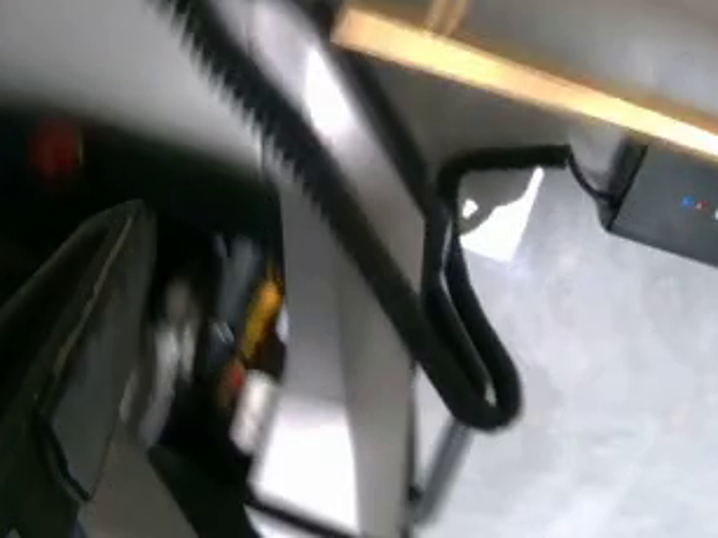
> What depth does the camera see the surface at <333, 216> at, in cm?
46 cm
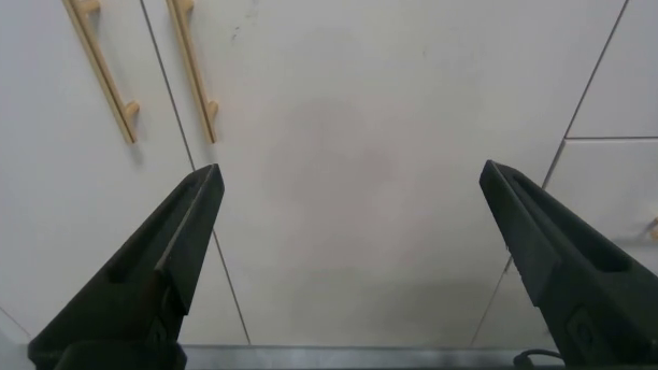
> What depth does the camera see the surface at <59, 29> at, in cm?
28 cm
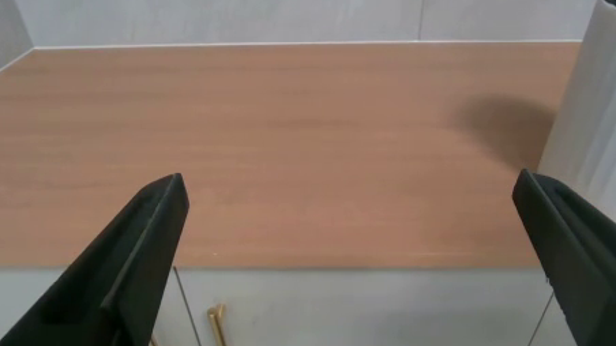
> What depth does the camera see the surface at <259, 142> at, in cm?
59 cm
